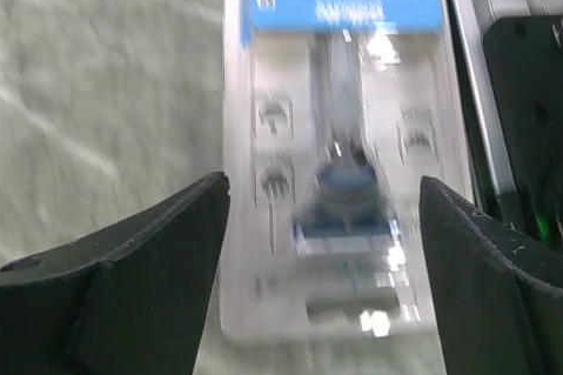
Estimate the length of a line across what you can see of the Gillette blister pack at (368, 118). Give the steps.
Physical span ≈ 10.3 cm
Edges: (225, 115), (462, 120)
Apparent span = sqrt((462 - 225)^2 + (120 - 115)^2) = 237 px
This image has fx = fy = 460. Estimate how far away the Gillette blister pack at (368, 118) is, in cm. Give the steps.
Distance from the camera = focal length * physical span / apparent span = 460 * 10.3 / 237 = 20.0 cm
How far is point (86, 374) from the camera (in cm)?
6.9
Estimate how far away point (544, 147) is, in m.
0.198
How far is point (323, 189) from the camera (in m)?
0.178
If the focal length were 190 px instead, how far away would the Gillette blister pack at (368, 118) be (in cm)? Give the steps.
Distance from the camera = focal length * physical span / apparent span = 190 * 10.3 / 237 = 8.3 cm
